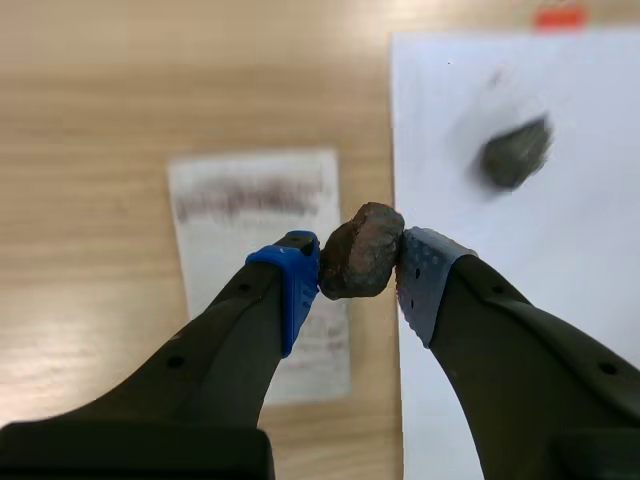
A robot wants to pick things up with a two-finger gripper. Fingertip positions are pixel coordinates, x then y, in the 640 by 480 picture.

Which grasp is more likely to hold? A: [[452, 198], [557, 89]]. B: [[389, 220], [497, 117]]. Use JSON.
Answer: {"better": "A", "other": "slips"}

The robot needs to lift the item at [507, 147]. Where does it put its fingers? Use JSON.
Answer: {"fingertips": [[472, 114], [542, 183]]}

